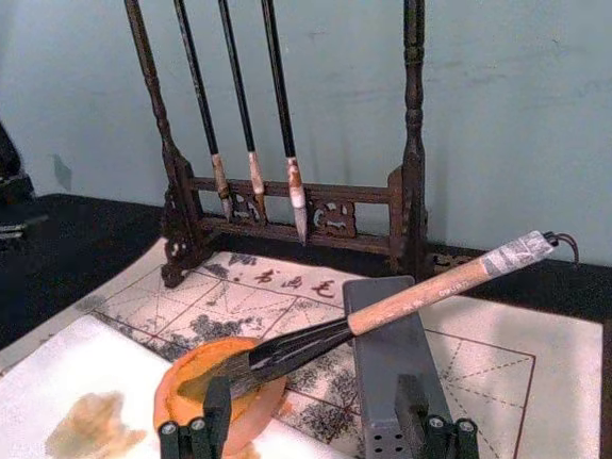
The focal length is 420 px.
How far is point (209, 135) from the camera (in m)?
0.382
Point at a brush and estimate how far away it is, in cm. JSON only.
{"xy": [277, 357], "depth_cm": 26.5}
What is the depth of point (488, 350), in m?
0.309
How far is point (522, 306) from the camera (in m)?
0.343
